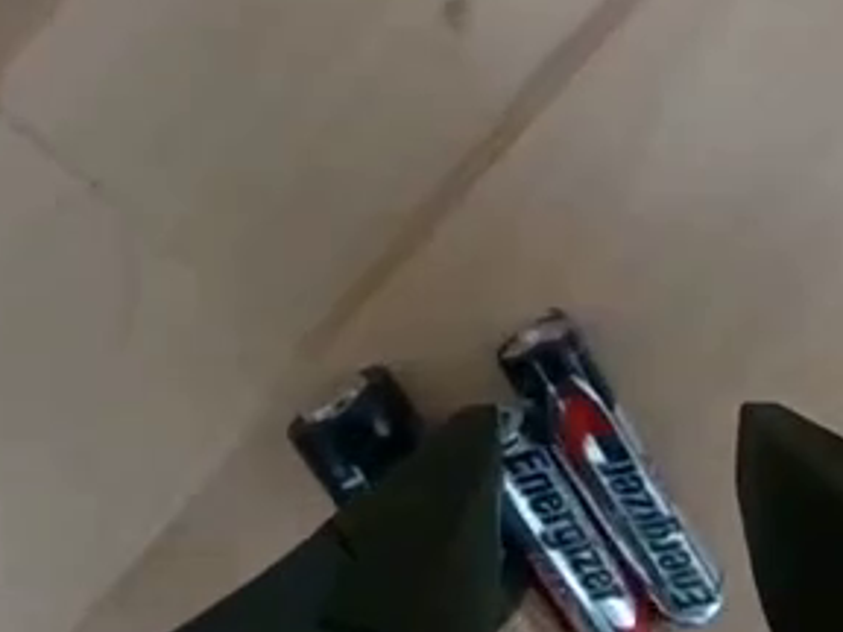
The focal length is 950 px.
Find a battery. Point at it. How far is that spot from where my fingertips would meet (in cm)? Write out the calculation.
Where the fingertips would meet: at (615, 438), depth ≈ 10.9 cm
Battery: at (548, 361), depth ≈ 11.1 cm
Ahead = object depth − fingertip depth = 11.1 − 10.9 = 0.2 cm
Right of the fingertips ≈ -0.8 cm
Down from the fingertips ≈ -0.9 cm
Distance = √(ahead² + right² + down²) = √(0.2² + (-0.8)² + (-0.9)²) = 1.2 cm
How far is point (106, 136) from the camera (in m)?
0.11
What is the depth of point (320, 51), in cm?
10.7
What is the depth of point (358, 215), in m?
0.11
